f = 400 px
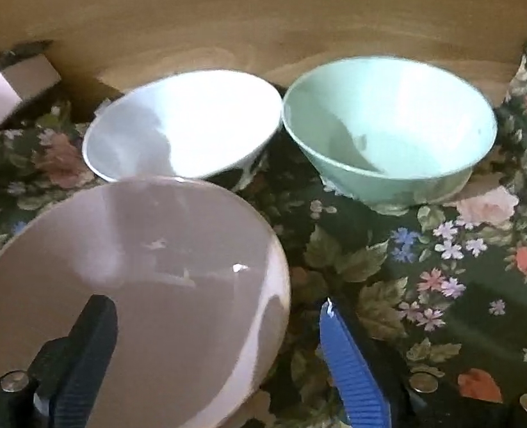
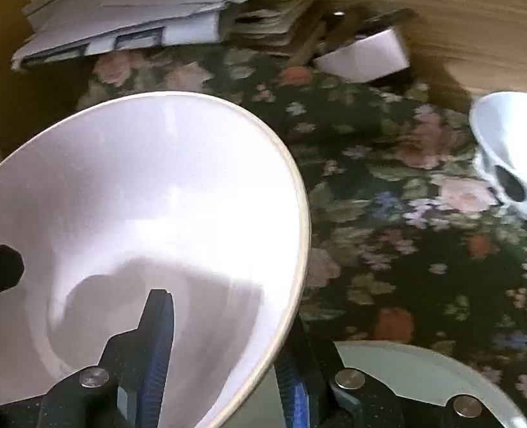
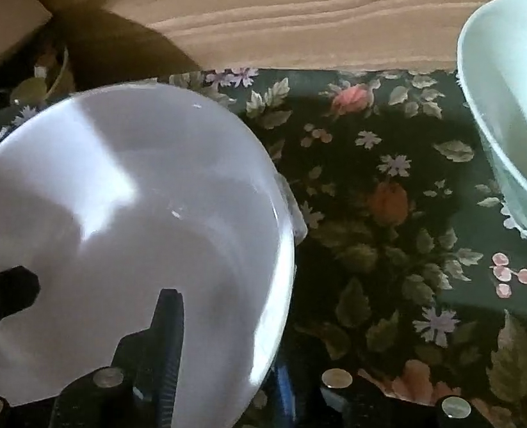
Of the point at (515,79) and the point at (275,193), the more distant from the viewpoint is the point at (515,79).
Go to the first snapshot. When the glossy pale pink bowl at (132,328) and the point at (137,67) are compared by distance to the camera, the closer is the glossy pale pink bowl at (132,328).
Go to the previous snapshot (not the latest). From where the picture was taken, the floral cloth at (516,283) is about 0.225 m away.
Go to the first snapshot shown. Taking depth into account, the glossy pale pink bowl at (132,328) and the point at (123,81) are 0.232 m apart.
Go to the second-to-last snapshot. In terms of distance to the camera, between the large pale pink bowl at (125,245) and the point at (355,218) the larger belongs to the point at (355,218).
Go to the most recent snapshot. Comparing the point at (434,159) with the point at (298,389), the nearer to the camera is the point at (298,389).
